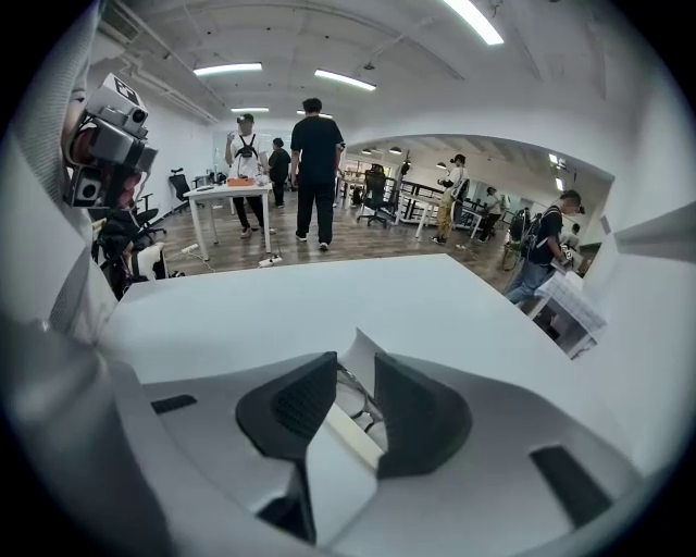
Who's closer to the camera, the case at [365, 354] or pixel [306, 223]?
The case at [365, 354].
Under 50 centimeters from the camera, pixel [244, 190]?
No.
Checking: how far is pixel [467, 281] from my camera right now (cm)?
46.8 centimeters.
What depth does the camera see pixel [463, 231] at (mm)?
4612 millimeters.
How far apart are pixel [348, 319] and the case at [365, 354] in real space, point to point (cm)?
8.7 centimeters.
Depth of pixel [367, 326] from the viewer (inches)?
10.8 inches.
